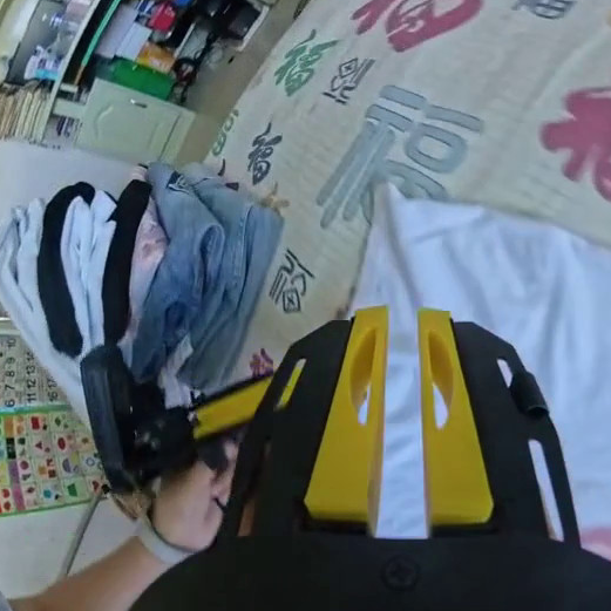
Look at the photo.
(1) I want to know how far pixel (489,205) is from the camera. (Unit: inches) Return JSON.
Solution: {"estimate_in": 8.1}
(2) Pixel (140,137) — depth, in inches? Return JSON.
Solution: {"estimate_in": 64.0}
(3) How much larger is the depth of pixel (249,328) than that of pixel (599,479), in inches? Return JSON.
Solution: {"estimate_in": 10.4}
